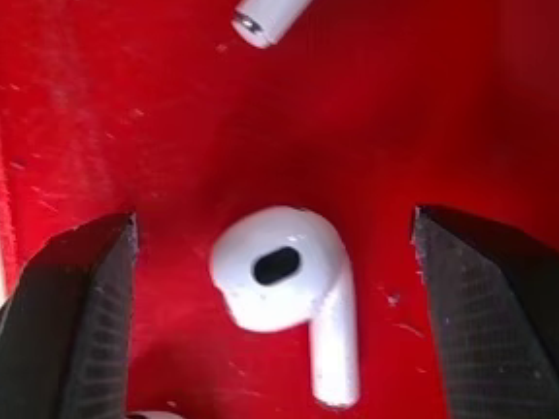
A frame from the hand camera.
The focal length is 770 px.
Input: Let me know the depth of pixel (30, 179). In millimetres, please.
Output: 102 millimetres
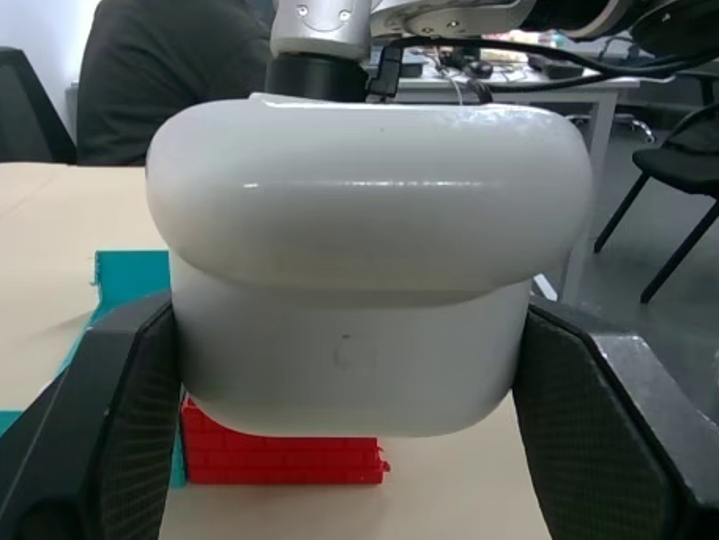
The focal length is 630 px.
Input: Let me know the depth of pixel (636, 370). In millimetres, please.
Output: 72 millimetres
